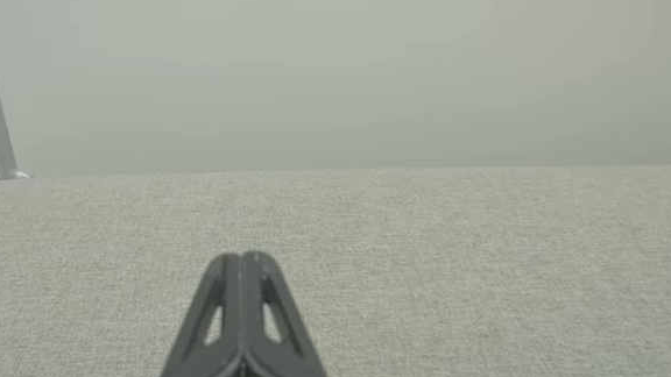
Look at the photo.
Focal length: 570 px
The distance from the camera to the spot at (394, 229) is 38 centimeters.
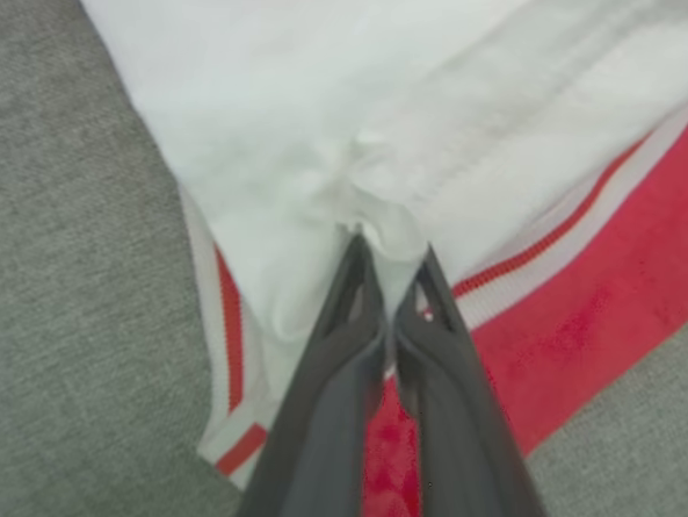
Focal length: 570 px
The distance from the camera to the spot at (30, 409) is 11 centimeters.
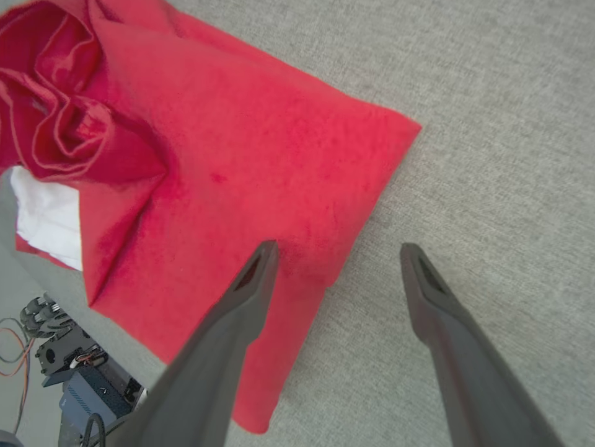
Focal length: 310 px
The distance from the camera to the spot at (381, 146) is 12 centimeters.
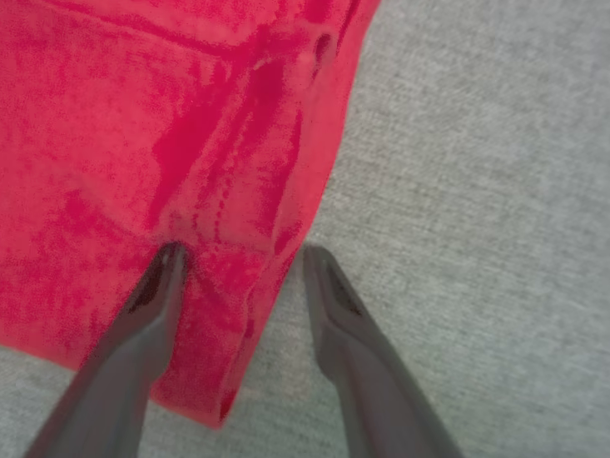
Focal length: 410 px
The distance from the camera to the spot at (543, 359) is 11 centimeters.
